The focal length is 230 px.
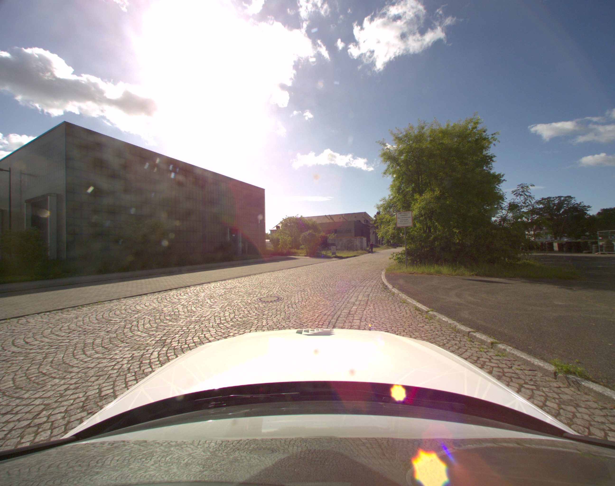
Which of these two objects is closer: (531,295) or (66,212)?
(531,295)

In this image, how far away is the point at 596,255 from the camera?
18034 millimetres

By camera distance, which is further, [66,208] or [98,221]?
[98,221]

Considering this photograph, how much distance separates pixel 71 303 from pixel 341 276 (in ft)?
29.0

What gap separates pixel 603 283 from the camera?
710cm

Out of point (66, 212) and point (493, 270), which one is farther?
point (66, 212)

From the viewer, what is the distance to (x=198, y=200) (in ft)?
85.1

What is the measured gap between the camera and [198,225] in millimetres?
26009

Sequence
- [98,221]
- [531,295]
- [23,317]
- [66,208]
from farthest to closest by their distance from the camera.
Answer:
[98,221]
[66,208]
[531,295]
[23,317]

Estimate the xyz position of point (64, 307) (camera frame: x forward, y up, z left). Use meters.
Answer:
(5.69, -1.62, 6.12)

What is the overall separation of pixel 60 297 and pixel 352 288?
8759 mm

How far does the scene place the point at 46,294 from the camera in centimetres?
721

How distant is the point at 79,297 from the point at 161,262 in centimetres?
911

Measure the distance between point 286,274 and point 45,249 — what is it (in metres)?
13.1

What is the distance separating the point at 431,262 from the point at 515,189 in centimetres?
470

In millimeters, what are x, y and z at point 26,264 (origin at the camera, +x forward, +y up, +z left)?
(11343, -1110, 14057)

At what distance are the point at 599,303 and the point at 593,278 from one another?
5.25 metres

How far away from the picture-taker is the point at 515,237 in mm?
10440

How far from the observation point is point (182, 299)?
20.9ft

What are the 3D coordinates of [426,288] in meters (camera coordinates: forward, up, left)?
(6.84, -1.39, -3.42)

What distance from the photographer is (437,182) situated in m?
11.5

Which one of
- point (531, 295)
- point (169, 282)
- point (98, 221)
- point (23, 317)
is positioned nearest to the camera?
point (23, 317)

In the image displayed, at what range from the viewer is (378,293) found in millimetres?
6938
